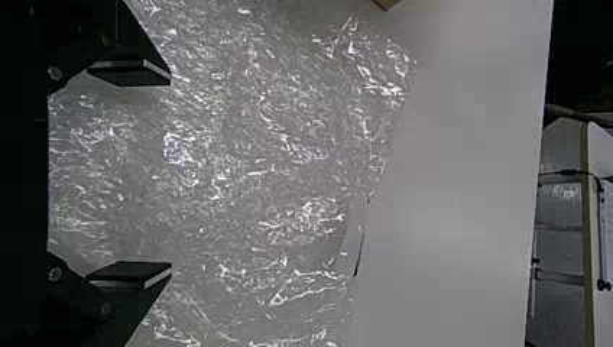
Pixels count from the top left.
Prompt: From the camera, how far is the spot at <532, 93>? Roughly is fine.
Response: Roughly 39 centimetres.

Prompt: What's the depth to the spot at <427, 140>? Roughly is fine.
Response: 28 centimetres.

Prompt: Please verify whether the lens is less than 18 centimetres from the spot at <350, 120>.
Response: no

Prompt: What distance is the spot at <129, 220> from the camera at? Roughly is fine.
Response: Estimated at 15 centimetres.

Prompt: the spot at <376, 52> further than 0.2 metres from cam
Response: yes

